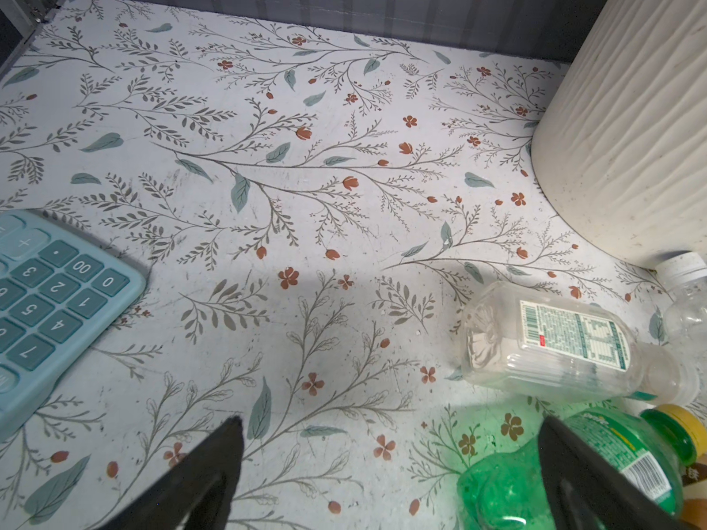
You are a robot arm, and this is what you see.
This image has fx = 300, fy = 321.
**Question:** how far is the green bottle @ (650, 446) in front of gripper along the direction its pointing
I need it in inches.
**Answer:** 1.6 inches

**Question:** how much do i slide the jaws over and up or down so they're lined up on the green bottle @ (650, 446)
I need it in inches.
**Answer:** 5.7 inches right, 2.7 inches down

**Question:** remaining gripper advance to the calculator @ (49, 289) in inches?
**Answer:** 4.2 inches

**Question:** Which way is the calculator @ (49, 289) from the gripper, left or right?
**Answer:** left

